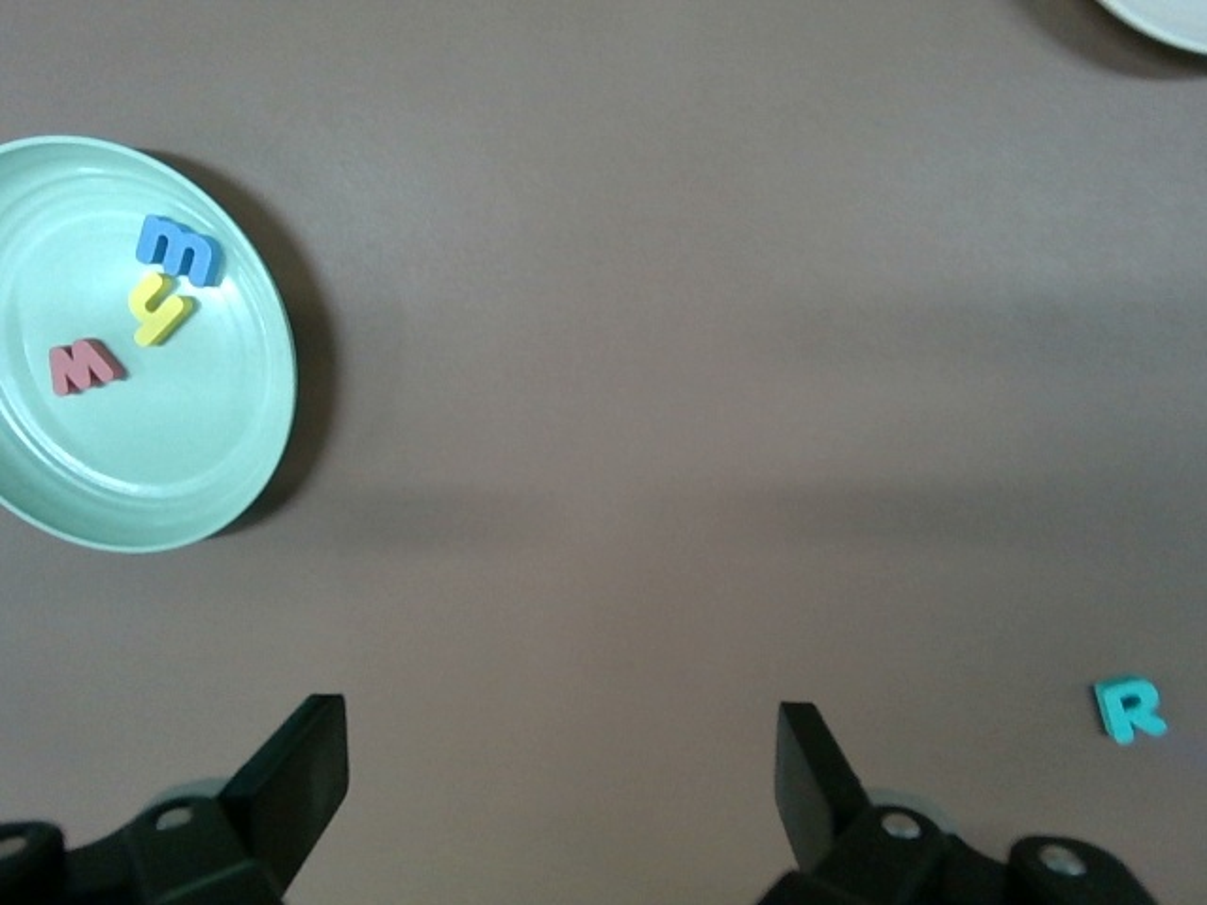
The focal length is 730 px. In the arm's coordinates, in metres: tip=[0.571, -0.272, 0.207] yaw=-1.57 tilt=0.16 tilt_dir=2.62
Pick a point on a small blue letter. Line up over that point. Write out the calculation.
Small blue letter: pixel (1128, 698)
Going straight down, the gripper lands at: (621, 490)
Error right in the image ≈ 0.263 m
Error up in the image ≈ -0.110 m
Image right, in the arm's axes = (cos(yaw), sin(yaw)) = (cos(-1.57), sin(-1.57)) = (0.001, -1.000)
Image up, in the arm's axes = (-sin(yaw), cos(yaw)) = (1.000, 0.001)
Move = error right × image right + error up × image up = 0.263 × (0.001, -1.000) + (-0.110) × (1.000, 0.001) = (-0.110, -0.263) m
Goal = tip + move = (0.571, -0.272) + (-0.110, -0.263) = (0.461, -0.535) m
Length of the move = √((-0.110)² + (-0.263)²) = 0.285 m
Already lined up (within 0.02 m)? 0.285 ≥ 0.02, so no
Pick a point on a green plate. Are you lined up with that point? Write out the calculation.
Green plate: pixel (148, 460)
Going straight down, the gripper lands at: (621, 490)
Error right in the image ≈ -0.248 m
Error up in the image ≈ 0.017 m
Image right, in the arm's axes = (cos(yaw), sin(yaw)) = (cos(-1.57), sin(-1.57)) = (0.001, -1.000)
Image up, in the arm's axes = (-sin(yaw), cos(yaw)) = (1.000, 0.001)
Move = error right × image right + error up × image up = -0.248 × (0.001, -1.000) + 0.017 × (1.000, 0.001) = (0.017, 0.248) m
Goal = tip + move = (0.571, -0.272) + (0.017, 0.248) = (0.588, -0.024) m
Length of the move = √(0.017² + 0.248²) = 0.249 m
Lined up (within 0.02 m)? 0.249 ≥ 0.02, so no
